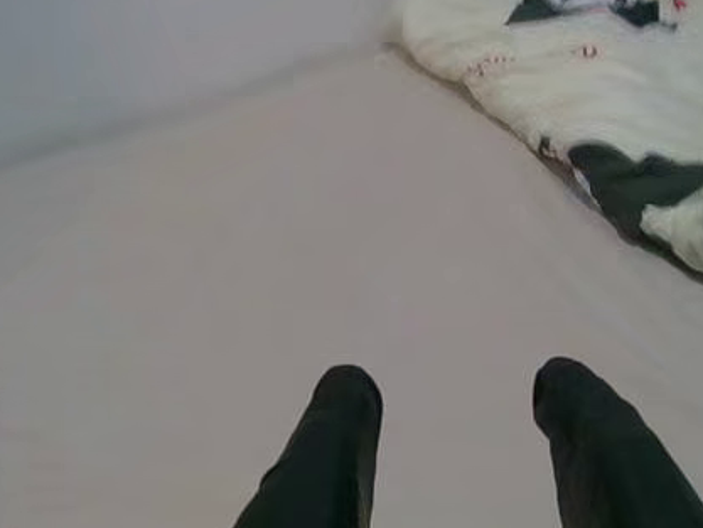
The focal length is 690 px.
**Question:** Which has the lower depth value, point [390, 85] or point [592, 319]?
**Answer:** Point [592, 319] is closest.

**Question:** Compute the depth of point [332, 398] in camera coordinates.
**Answer:** 9.3 cm from the camera.

**Question:** Report the point-to-point distance between point [332, 398] and point [66, 206].
**Answer:** 79.5 cm

**Question:** Which is the more faraway one, point [128, 360] or point [675, 378]?
**Answer:** Point [128, 360] is deeper.

**Question:** how far point [646, 5] from point [675, 378]
**Answer:** Looks like 54.6 cm.

**Question:** What distance separates point [646, 5] from the camera?
**Answer:** I'd estimate 82.3 cm.

**Question:** camera to point [66, 206] distance pls
**Answer:** Estimated at 81.6 cm.

